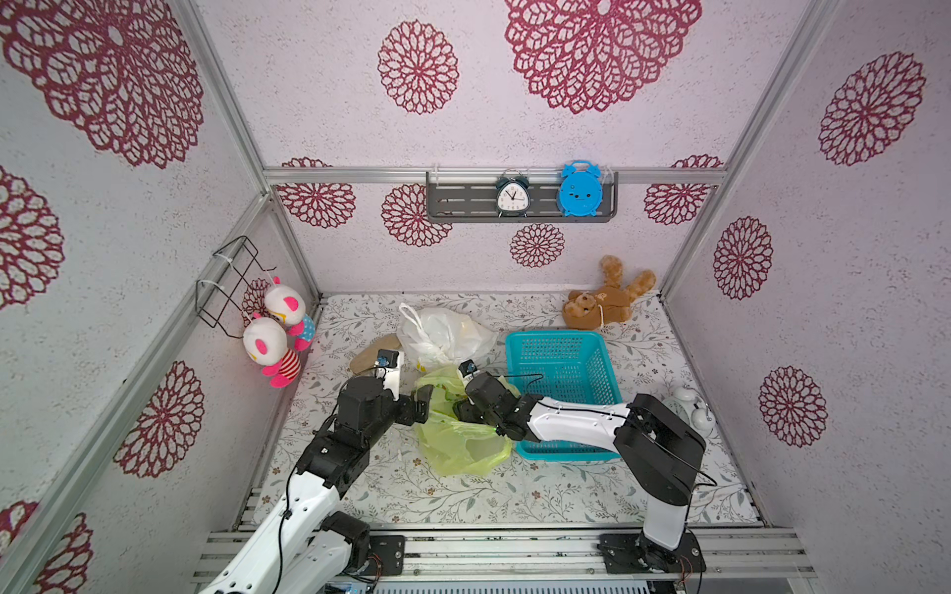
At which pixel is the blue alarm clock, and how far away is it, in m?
(580, 189), 0.917 m
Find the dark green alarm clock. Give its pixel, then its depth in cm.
(512, 195), 91.5 cm
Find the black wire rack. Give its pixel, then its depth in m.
(222, 291), 0.769 m
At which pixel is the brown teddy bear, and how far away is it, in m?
(583, 312), 1.075 m
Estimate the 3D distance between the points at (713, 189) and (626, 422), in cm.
81.1
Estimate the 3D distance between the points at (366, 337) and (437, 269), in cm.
31.6
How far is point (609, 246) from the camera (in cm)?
114.7
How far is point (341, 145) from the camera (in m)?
0.91
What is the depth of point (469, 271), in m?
1.22
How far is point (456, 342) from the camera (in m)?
1.00
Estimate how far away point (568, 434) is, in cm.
59.8
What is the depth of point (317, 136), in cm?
88.9
